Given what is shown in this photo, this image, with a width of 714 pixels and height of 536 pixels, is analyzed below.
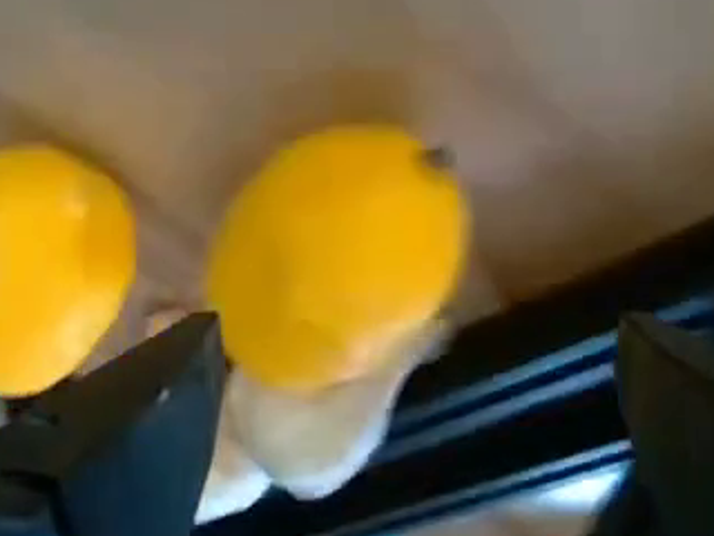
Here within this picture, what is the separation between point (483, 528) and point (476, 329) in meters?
0.13

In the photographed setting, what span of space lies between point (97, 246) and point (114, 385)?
8.5 cm

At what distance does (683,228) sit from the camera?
18.7 centimetres

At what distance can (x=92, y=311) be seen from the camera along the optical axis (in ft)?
0.53

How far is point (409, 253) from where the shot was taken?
0.15 meters

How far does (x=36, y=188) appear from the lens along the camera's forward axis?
157mm

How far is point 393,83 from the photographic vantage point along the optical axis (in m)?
0.16

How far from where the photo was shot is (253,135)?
17.6 centimetres

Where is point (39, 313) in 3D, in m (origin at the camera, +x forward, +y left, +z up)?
(0.156, 0.067, -0.009)

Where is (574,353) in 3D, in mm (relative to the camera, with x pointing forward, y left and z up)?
(198, -59, -23)

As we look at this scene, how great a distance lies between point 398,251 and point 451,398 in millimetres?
80

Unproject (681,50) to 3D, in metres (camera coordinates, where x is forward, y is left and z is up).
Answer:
(0.149, -0.068, 0.046)

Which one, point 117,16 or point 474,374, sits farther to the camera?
point 474,374

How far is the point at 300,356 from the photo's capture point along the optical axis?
0.16 metres

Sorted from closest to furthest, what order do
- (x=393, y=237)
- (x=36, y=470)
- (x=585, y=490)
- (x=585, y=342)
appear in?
(x=36, y=470) → (x=393, y=237) → (x=585, y=342) → (x=585, y=490)

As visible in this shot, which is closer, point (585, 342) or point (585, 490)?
point (585, 342)

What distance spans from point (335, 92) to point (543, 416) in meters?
0.12

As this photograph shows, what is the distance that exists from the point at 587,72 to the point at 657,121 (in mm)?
22

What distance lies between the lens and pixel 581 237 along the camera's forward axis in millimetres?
193

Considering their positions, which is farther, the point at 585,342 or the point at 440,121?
the point at 585,342

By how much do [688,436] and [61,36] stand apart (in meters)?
0.15

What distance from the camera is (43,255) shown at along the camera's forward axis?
0.507ft

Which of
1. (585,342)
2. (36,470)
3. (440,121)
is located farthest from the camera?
(585,342)
